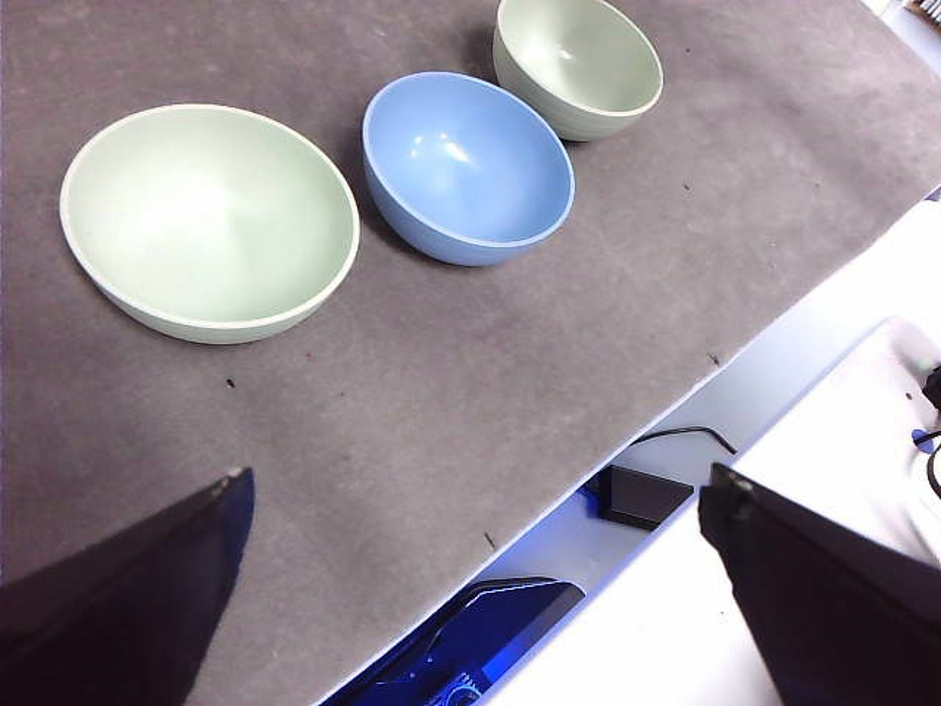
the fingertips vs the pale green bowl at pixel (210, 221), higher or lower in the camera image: lower
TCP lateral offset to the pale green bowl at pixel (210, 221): left: 155 millimetres
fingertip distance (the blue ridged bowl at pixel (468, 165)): 386 millimetres
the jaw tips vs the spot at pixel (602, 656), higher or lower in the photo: higher
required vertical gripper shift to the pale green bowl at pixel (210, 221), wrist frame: up: 8 millimetres
